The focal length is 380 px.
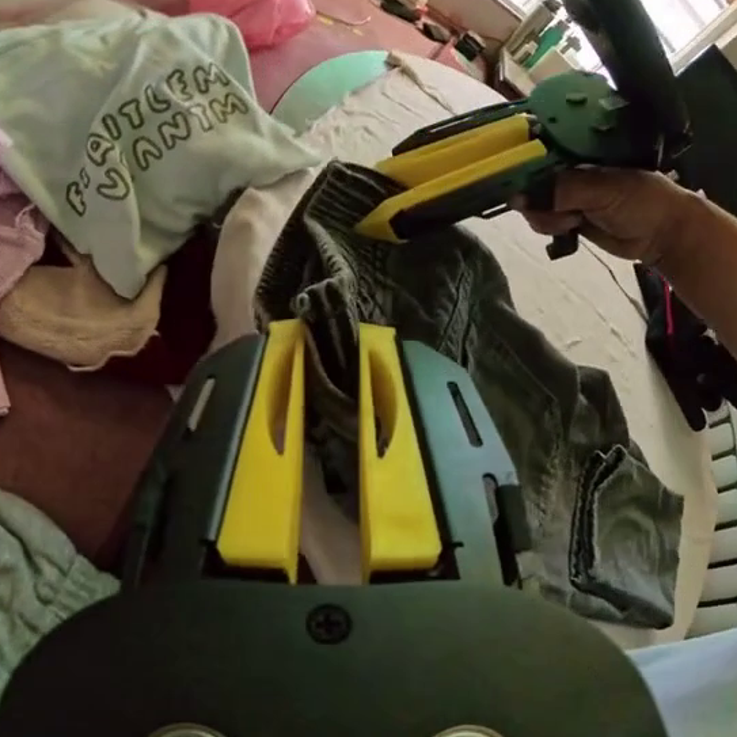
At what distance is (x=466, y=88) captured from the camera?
3.076 ft

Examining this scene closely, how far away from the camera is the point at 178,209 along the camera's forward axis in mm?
380

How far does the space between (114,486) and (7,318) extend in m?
0.217

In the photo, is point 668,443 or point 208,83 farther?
point 668,443

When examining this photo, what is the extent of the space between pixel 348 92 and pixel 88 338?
0.606 meters

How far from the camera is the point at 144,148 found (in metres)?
0.335

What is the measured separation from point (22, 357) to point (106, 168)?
0.755 feet

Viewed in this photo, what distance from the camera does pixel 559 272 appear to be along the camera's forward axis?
2.535ft

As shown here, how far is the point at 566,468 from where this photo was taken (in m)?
0.503

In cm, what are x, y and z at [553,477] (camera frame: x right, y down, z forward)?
(25.0, 15.0, 48.2)

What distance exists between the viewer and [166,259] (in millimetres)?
401

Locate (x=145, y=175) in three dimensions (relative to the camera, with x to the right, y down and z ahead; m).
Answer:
(-0.249, -0.213, 0.349)

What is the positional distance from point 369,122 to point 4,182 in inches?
22.33

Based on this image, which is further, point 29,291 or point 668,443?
point 668,443

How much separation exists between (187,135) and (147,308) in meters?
0.200

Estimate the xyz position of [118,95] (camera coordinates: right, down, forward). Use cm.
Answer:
(-25.8, -28.1, 27.9)

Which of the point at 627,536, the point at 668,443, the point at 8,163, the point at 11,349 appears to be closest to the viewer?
the point at 8,163

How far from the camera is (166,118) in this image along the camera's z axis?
0.327m

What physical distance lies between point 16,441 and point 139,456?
0.141 m

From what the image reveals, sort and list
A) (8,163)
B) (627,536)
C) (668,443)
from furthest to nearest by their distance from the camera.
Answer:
1. (668,443)
2. (627,536)
3. (8,163)

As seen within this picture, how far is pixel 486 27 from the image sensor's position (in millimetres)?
1569

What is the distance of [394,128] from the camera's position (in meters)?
0.626
